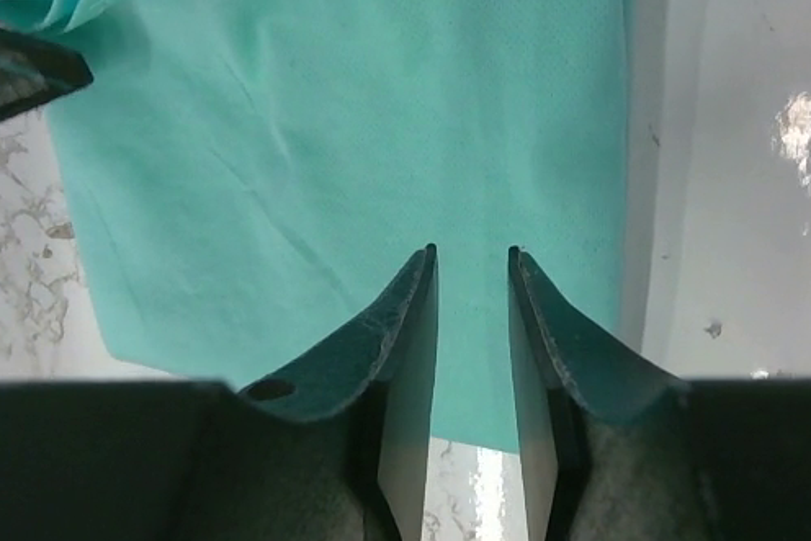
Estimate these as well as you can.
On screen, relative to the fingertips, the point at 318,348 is lower.
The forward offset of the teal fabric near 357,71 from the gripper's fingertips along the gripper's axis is 7.0 cm.
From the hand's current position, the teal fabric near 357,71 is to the left.
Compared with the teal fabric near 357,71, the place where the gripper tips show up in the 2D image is lower.
